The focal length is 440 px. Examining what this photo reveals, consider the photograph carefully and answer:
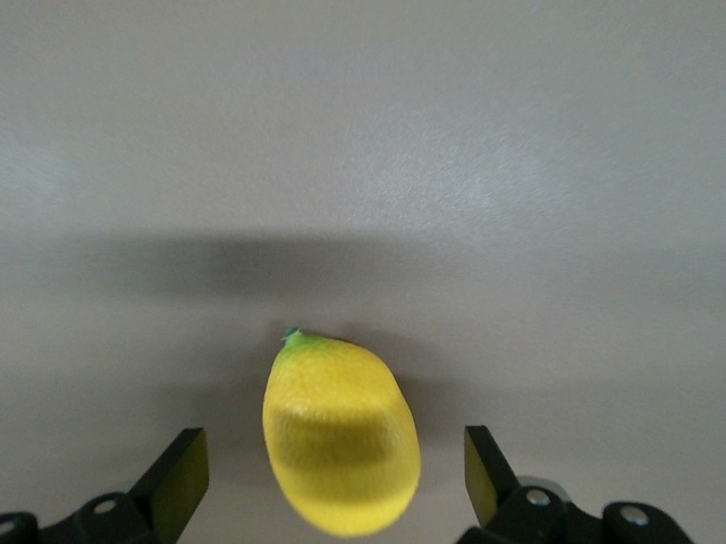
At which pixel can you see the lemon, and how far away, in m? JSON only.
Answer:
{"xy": [342, 435], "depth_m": 0.157}

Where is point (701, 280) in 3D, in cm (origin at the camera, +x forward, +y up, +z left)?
(19.7, -0.3, -15.2)

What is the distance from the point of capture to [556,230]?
19.6 centimetres

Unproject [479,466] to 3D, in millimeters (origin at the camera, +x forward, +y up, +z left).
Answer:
(129, -57, -33)

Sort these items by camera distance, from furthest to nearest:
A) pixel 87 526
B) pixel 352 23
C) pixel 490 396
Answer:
pixel 490 396 → pixel 352 23 → pixel 87 526

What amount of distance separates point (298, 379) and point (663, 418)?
0.173 m

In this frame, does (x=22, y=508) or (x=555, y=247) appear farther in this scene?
(x=22, y=508)

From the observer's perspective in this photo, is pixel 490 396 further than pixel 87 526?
Yes

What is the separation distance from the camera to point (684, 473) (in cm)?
21.0

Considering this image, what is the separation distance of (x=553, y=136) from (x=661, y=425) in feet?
0.478

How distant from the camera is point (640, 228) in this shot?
0.639ft

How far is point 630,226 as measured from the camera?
0.639 ft

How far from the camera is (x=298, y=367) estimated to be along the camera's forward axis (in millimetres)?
173

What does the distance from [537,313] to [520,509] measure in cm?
11.5

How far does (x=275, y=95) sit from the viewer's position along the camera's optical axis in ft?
0.623

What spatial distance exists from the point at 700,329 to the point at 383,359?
147mm

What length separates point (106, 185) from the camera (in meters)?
0.196

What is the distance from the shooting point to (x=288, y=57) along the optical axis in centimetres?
18.8
